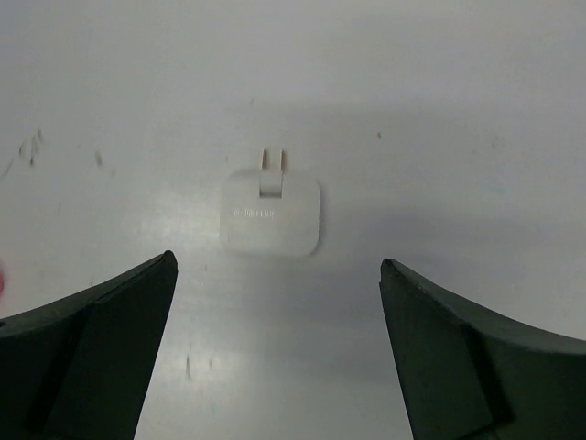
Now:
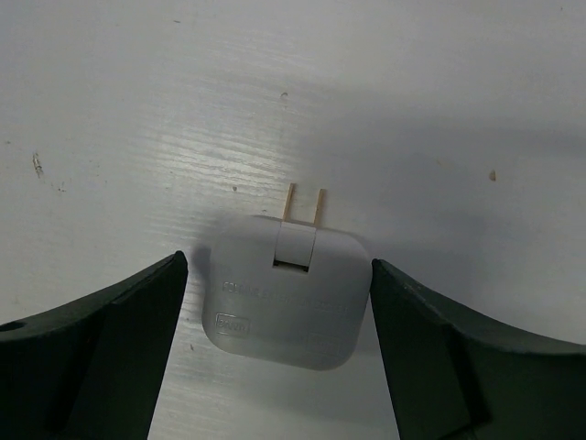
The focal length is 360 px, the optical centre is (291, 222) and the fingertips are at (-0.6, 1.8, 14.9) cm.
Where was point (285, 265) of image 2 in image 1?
[267, 196]
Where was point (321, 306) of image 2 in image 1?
[292, 217]
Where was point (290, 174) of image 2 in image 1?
[263, 144]
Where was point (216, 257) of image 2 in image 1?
[223, 195]
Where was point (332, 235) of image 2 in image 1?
[293, 175]
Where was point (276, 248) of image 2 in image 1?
[260, 186]
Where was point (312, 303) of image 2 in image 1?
[286, 216]
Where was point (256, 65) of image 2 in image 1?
[233, 87]
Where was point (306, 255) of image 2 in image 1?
[278, 187]
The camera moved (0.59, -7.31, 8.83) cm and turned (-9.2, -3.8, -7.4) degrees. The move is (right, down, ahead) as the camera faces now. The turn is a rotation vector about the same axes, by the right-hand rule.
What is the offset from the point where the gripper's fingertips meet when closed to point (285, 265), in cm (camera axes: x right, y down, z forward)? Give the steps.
Same point in image 1: (267, 196)
Lens distortion: small
Corrected for the turn = (267, 196) rotated by (9.2, 3.8, 7.4) degrees = (298, 136)
Shift in y = 136 − 265 = -129 px
Pixels from centre = 136 − 222 = -86 px
Depth = (focal length × move down − pixels from centre × move ahead) / shift = (360 × (-7.31) − (-86) × 8.83) / (-129) = (-2631.6 − (-759.38)) / (-129) = -1872.22 / (-129) = 14.5 cm
Right of the camera = (x − centre x) × depth / focal length = (285 − 291) × 14.5 / 360 = -0.2 cm
Down from the camera = (y − centre y) × depth / focal length = (265 − 222) × 14.5 / 360 = 1.7 cm
Offset = (right, down, depth) − fingertips = (-0.2, 1.7, 14.5) − (-0.6, 1.8, 14.9) = (0.4, -0.1, -0.4) cm
If I closed now, would that point be between the fingertips? yes
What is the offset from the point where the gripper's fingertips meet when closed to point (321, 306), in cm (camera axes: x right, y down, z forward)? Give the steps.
Same point in image 1: (292, 217)
Lens distortion: small
Corrected for the turn = (292, 217) rotated by (9.2, 3.8, 7.4) degrees = (321, 160)
Shift in y = 160 − 306 = -146 px
Pixels from centre = 160 − 222 = -62 px
Depth = (focal length × move down − pixels from centre × move ahead) / shift = (360 × (-7.31) − (-62) × 8.83) / (-146) = (-2631.6 − (-547.46)) / (-146) = -2084.14 / (-146) = 14.3 cm
Right of the camera = (x − centre x) × depth / focal length = (321 − 291) × 14.3 / 360 = 1.2 cm
Down from the camera = (y − centre y) × depth / focal length = (306 − 222) × 14.3 / 360 = 3.3 cm
Offset = (right, down, depth) − fingertips = (1.2, 3.3, 14.3) − (-0.6, 1.8, 14.9) = (1.8, 1.5, -0.6) cm
If I closed now, would that point be between the fingertips? yes
